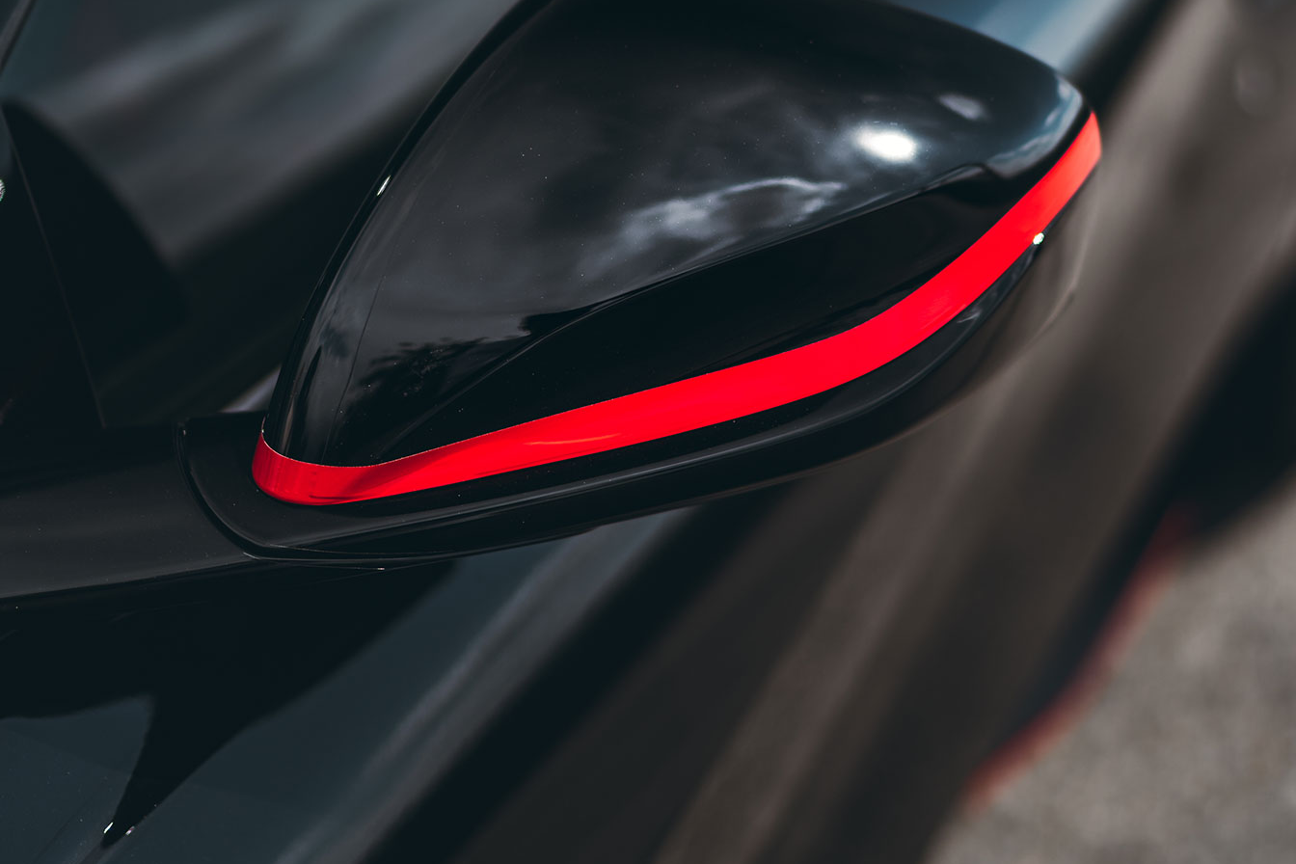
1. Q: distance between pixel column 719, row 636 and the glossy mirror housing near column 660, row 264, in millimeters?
146 millimeters.
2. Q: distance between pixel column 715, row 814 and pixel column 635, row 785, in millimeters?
47 millimeters.
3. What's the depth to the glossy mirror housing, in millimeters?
527 millimeters.
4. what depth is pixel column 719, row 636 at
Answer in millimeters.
629 millimeters.
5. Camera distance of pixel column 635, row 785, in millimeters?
606 millimeters.
